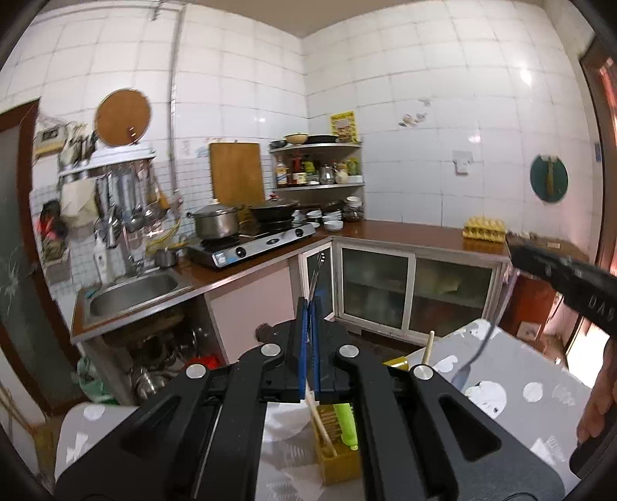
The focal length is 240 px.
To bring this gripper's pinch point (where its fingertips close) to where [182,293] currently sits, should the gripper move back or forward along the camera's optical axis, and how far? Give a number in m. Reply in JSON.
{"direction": "forward", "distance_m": 0.707}

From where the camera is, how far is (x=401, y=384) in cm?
6.8

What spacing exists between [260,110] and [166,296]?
154.7cm

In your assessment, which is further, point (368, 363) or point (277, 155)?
point (277, 155)

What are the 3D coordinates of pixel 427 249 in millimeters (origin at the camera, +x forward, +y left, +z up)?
(1169, -635, -18)

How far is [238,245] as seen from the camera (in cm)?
112.2

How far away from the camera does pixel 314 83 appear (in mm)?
1927

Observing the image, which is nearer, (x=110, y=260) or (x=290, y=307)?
(x=110, y=260)

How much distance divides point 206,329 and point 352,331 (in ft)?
3.553

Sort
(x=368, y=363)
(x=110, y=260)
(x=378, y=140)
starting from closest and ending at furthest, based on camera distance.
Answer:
(x=368, y=363), (x=110, y=260), (x=378, y=140)

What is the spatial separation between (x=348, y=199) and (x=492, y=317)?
1.399m

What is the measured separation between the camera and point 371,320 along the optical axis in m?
1.560

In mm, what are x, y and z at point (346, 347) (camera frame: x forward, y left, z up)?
(80, -14, -37)

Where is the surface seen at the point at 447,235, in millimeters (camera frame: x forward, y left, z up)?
(1347, -888, 65)

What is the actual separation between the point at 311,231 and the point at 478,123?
143.3cm

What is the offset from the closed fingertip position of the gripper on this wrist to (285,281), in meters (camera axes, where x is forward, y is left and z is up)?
(1.231, 0.132, -0.173)

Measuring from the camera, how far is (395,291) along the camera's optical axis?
1.393m

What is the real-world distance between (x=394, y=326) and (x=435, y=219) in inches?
33.31

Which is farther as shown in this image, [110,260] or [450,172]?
[450,172]

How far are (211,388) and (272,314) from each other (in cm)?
130.1

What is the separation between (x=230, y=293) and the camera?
105.0cm

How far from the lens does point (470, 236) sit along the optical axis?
4.018 ft

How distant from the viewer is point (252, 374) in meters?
0.066

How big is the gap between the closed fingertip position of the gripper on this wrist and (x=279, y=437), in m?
0.319

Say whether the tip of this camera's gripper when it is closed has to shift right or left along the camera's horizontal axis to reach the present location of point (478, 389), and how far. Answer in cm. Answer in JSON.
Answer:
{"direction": "right", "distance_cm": 33.2}

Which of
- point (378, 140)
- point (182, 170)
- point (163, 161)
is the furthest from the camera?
point (378, 140)

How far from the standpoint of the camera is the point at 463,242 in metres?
1.175
